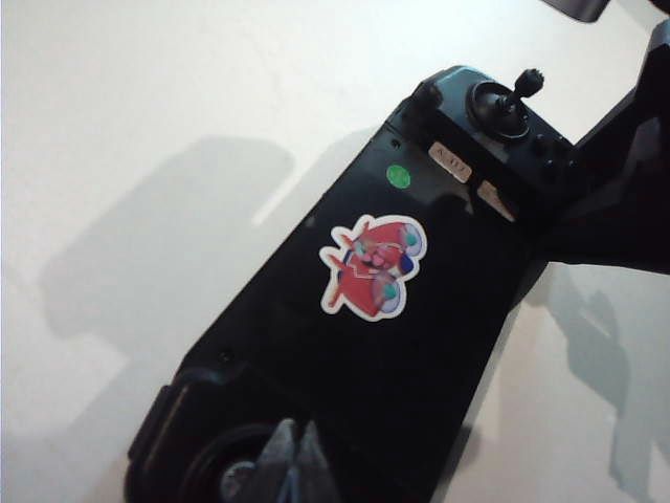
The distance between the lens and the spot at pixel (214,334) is 5.2 inches.
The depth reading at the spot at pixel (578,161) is 8.2 inches.
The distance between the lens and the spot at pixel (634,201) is 6.0 inches.
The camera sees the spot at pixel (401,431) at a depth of 5.5 inches.
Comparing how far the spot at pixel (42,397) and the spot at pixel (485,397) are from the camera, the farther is the spot at pixel (485,397).
